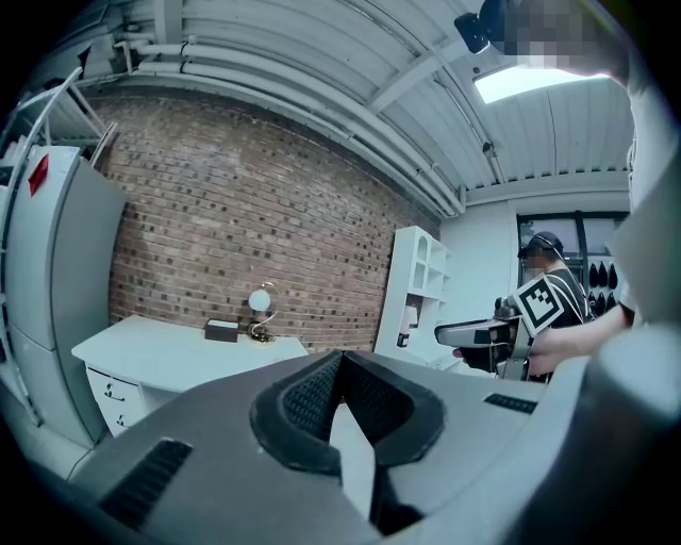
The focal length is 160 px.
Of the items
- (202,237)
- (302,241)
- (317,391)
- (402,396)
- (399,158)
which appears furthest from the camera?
(399,158)

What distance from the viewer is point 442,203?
1.89 m

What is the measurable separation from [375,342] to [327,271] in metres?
0.96

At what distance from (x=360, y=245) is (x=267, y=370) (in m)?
1.46

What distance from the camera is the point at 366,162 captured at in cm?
152.6

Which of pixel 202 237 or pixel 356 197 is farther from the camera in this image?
pixel 356 197

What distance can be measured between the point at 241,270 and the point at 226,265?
0.343ft

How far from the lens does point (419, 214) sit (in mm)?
2045

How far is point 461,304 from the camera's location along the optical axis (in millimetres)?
1827

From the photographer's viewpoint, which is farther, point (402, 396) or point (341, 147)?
point (341, 147)

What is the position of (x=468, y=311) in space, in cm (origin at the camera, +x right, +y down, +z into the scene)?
(162.4, 51.6, 172.6)

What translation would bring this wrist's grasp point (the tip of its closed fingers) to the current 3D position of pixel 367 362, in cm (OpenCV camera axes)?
(0.8, 0.3, -1.9)

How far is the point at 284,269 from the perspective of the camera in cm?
113.5

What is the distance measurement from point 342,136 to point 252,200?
0.98m

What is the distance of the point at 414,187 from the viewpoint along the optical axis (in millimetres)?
1757

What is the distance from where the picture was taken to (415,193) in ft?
6.40

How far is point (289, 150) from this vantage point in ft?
3.60

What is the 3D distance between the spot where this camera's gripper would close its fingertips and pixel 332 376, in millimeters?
26

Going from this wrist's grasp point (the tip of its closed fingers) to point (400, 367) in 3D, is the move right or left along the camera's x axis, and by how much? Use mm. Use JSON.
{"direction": "right", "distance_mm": 25}

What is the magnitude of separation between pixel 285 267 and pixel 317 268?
25.5 centimetres

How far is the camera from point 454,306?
1.89 m

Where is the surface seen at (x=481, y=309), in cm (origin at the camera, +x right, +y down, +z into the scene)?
(172.8, 47.2, 160.5)

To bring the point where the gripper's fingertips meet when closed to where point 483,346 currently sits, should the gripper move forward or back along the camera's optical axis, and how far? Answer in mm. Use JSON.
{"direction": "forward", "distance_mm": 61}

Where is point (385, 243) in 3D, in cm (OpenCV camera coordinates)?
(46.6, -30.1, 167.6)

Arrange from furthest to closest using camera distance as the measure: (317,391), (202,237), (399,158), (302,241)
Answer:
(399,158)
(302,241)
(202,237)
(317,391)

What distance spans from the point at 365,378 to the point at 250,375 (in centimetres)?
6.3
